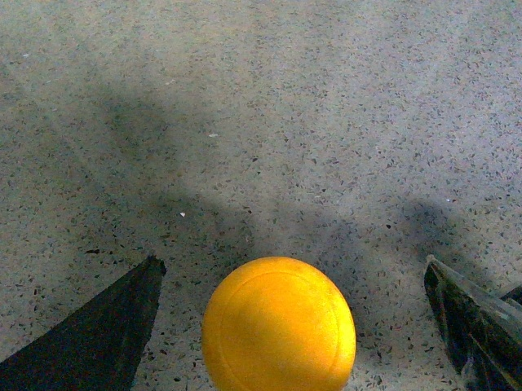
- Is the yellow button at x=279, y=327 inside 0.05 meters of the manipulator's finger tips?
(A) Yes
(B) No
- (A) Yes
